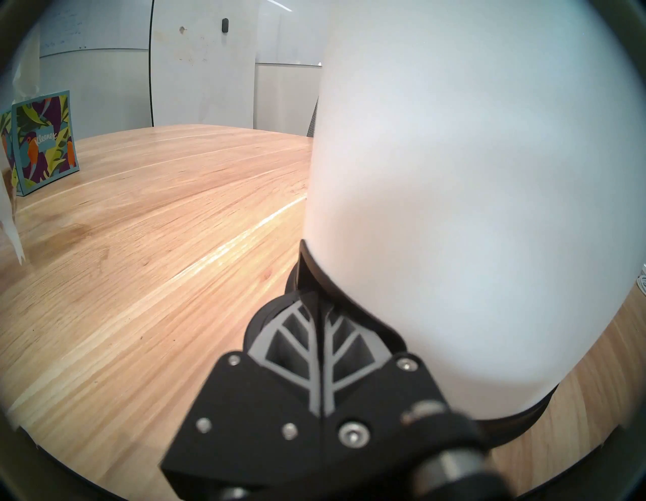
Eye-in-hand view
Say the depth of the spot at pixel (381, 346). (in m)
0.075 meters
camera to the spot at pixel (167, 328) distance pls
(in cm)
12.0 centimeters
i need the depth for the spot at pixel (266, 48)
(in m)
2.415 meters
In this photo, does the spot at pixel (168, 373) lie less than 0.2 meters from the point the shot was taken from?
yep
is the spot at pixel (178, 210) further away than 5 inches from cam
yep
